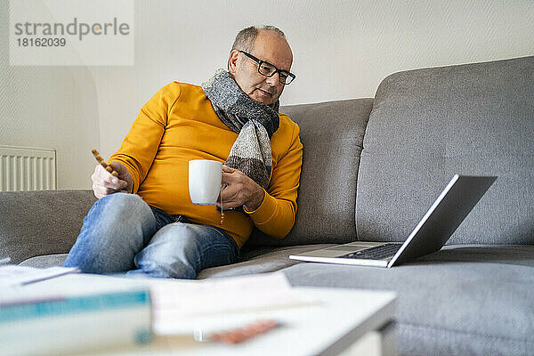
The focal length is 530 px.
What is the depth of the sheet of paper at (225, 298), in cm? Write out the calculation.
Edge pixels: (154, 315), (318, 302)
Real size parallel to the image plane ~ 17.5 cm
Apparent size = sqrt((318 - 154)**2 + (315 - 302)**2) = 165 px
Depth = focal length * real size / apparent size = 530 * 17.5 / 165 = 56.2 cm
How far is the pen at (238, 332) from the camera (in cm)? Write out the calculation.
Edge pixels: (194, 339), (283, 325)
Real size parallel to the image plane ~ 7.9 cm
Apparent size = sqrt((283 - 194)**2 + (339 - 325)**2) = 90 px
Depth = focal length * real size / apparent size = 530 * 7.9 / 90 = 46.5 cm
